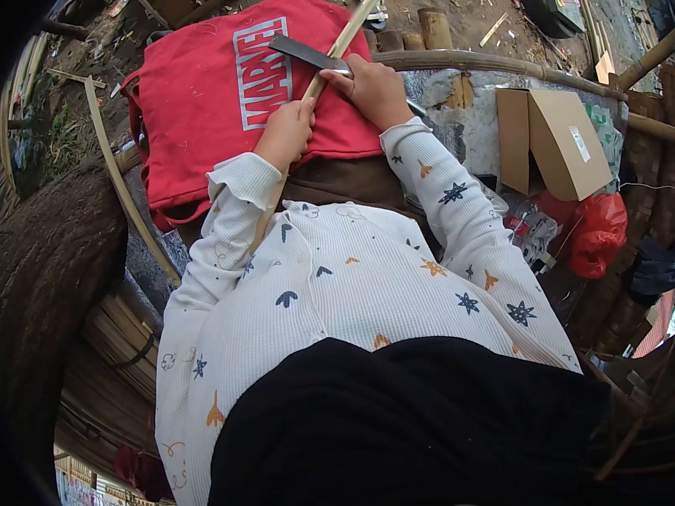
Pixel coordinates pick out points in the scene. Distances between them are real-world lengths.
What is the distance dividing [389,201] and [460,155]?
25.9 centimetres

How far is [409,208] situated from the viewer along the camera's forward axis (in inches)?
17.23

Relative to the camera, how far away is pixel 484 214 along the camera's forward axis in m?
0.298

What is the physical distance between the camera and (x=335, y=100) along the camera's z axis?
30.9cm

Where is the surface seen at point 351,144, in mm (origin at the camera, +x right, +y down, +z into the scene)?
(17, -148, 331)

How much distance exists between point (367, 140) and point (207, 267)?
0.269 metres

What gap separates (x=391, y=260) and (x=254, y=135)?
0.810ft

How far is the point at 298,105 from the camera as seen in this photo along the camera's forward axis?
0.294 meters

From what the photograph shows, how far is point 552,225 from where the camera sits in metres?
0.593

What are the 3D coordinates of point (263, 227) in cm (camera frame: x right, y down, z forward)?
(-10.0, -3.4, 33.7)

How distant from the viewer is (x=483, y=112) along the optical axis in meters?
0.464

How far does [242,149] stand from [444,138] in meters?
0.415

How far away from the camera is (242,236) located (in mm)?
295

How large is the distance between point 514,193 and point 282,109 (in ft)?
2.283

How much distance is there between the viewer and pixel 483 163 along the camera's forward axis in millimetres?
540

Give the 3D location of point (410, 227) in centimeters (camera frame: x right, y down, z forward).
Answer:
(9.8, -3.4, 33.9)

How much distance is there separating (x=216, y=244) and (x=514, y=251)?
371mm

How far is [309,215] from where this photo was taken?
293 mm
